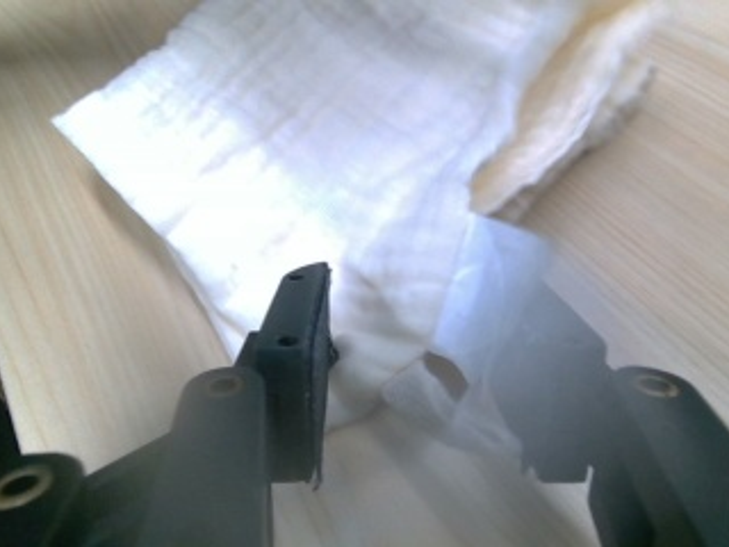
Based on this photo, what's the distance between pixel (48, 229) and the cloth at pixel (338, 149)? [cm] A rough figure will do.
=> 10 cm.
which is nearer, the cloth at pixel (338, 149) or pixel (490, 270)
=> Pixel (490, 270).
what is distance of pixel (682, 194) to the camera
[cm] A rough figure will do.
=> 13 cm.
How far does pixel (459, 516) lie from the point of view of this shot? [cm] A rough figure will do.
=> 10 cm.
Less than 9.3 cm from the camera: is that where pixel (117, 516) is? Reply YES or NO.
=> YES.
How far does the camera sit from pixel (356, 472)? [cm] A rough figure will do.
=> 11 cm.
